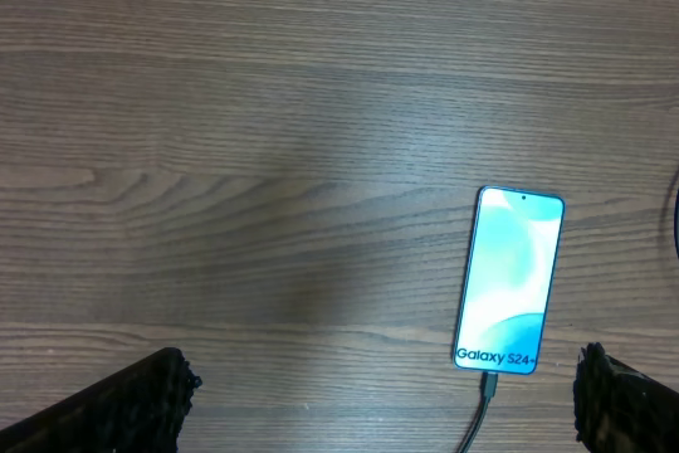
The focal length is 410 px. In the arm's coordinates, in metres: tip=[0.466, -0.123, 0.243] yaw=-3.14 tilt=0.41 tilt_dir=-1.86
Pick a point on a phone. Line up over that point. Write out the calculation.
Phone: at (519, 215)
Spot straight below the gripper: (350, 247)
Error right in the picture ≈ 0.141 m
Error up in the picture ≈ 0.028 m
Picture right, in the arm's axes = (cos(yaw), sin(yaw)) = (cos(-3.14), sin(-3.14)) = (-1.000, -0.002)
Picture up, in the arm's axes = (-sin(yaw), cos(yaw)) = (0.002, -1.000)
Move = error right · picture right + error up · picture up = 0.141 · (-1.000, -0.002) + 0.028 · (0.002, -1.000) = (-0.141, -0.028) m
New position = tip + move = (0.466, -0.123) + (-0.141, -0.028) = (0.325, -0.151) m
Length of the move = √((-0.141)² + (-0.028)²) = 0.144 m
Lined up before the move (within 0.02 m)? 0.144 ≥ 0.02, so no
